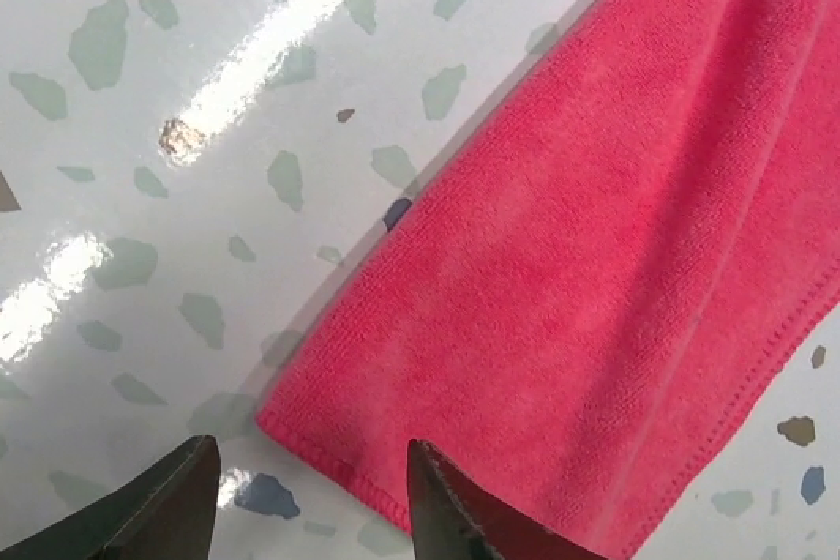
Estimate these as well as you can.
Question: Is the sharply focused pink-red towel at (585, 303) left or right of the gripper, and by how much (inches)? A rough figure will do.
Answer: Maybe 3 in to the right.

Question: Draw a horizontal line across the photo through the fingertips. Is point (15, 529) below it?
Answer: Yes.

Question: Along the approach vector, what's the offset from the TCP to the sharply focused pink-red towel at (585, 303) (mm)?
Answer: Something like 58 mm.

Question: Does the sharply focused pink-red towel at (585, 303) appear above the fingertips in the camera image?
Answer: Yes.

